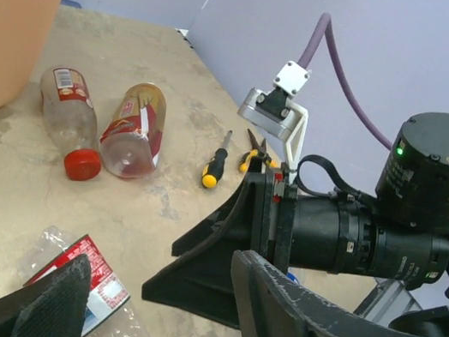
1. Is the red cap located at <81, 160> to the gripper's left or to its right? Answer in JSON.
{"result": "left"}
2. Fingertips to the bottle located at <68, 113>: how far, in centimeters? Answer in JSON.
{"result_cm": 33}
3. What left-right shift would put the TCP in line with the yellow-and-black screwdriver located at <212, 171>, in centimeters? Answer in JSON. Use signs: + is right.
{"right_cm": 5}
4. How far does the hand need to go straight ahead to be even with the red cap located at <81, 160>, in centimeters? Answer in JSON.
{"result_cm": 22}
